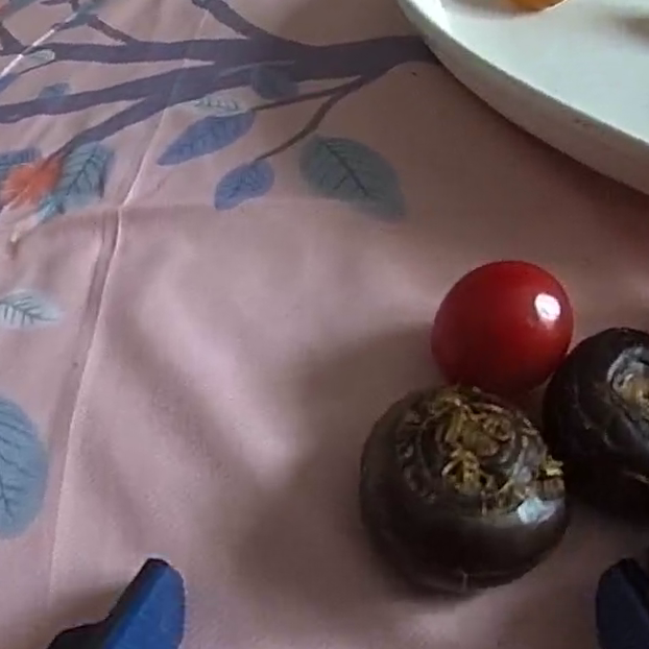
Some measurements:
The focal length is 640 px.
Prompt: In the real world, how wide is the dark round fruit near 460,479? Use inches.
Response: 1.4 inches

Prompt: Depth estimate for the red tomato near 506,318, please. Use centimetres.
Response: 12.9 centimetres

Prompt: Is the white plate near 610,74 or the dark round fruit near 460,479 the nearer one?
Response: the dark round fruit

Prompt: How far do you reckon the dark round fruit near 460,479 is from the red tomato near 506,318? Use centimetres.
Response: 3.8 centimetres

